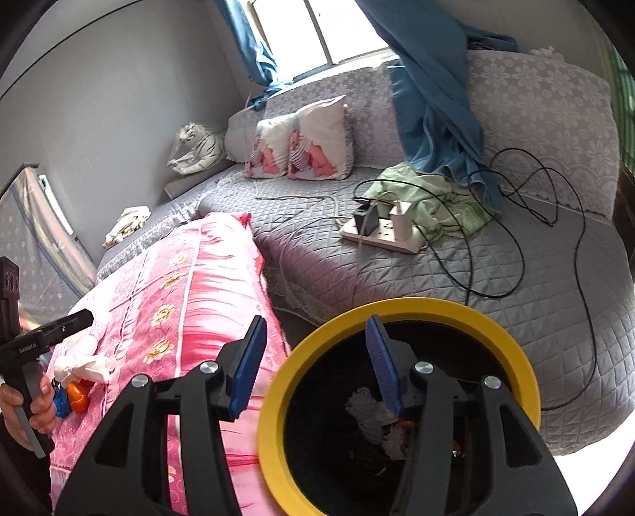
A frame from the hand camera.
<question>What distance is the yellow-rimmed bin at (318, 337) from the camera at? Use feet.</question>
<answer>0.9 feet</answer>
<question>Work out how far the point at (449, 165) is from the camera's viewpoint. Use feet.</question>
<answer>1.7 feet</answer>
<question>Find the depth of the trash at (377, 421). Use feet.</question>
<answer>1.1 feet</answer>
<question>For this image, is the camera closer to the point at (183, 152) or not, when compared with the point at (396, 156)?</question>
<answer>no</answer>
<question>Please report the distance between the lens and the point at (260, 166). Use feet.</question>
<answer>4.3 feet</answer>
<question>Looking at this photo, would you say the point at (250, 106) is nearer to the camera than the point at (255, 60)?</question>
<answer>no</answer>
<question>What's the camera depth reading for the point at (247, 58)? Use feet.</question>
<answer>4.6 feet</answer>
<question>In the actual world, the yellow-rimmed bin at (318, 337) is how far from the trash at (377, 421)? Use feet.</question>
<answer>0.7 feet</answer>
